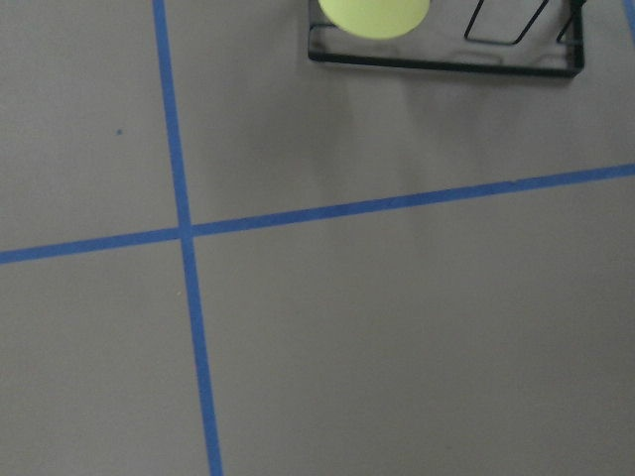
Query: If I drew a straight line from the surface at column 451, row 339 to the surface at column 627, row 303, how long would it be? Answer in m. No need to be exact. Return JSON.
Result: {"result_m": 0.14}
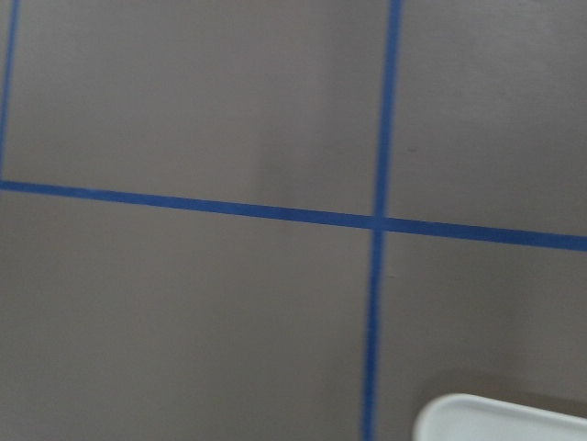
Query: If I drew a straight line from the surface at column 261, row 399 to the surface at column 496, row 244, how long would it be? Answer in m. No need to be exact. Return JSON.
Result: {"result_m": 0.22}
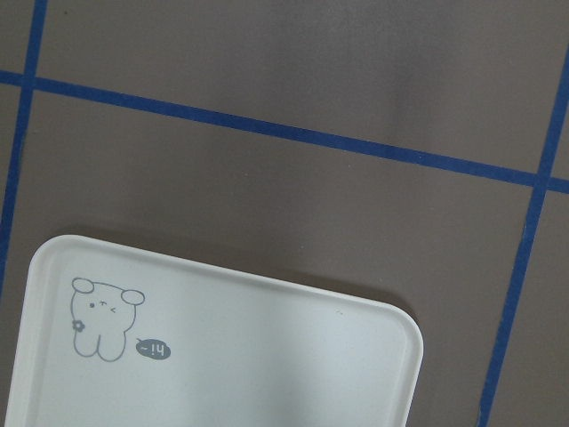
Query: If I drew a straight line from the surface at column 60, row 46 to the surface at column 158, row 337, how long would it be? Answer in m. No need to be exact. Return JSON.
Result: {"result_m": 0.24}
